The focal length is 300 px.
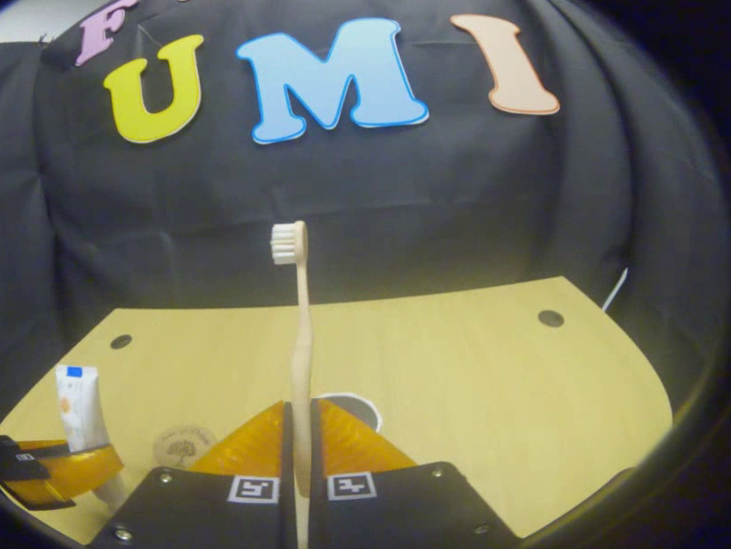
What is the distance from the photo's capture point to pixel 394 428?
0.306 m

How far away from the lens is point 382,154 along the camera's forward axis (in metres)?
0.524

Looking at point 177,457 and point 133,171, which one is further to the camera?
point 133,171

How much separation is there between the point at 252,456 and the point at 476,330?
18.01 inches

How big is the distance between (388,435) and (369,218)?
43.8 centimetres

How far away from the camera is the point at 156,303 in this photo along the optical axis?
66.2 cm

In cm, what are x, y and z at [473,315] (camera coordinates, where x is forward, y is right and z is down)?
(51.4, 20.4, 8.5)

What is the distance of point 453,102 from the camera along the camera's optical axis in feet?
1.545

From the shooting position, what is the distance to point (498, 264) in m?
0.606

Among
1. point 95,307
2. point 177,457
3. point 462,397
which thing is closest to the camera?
point 177,457

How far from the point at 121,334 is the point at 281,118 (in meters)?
0.620

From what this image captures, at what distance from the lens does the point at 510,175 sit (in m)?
0.525

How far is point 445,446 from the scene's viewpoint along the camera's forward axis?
273 millimetres

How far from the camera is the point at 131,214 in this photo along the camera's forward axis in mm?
560

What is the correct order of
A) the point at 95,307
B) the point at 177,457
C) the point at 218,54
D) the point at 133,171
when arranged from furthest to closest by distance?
the point at 95,307, the point at 133,171, the point at 218,54, the point at 177,457

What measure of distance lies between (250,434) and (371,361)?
0.341 m

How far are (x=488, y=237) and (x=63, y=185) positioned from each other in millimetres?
1206

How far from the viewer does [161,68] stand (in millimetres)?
408

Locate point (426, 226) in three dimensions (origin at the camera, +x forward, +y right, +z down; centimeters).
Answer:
(57.7, 12.6, -10.6)

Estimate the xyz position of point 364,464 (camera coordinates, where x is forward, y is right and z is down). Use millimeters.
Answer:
(84, 4, 75)

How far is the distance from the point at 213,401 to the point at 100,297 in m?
0.669

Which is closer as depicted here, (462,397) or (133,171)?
(462,397)

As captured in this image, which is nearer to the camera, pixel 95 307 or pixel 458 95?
pixel 458 95
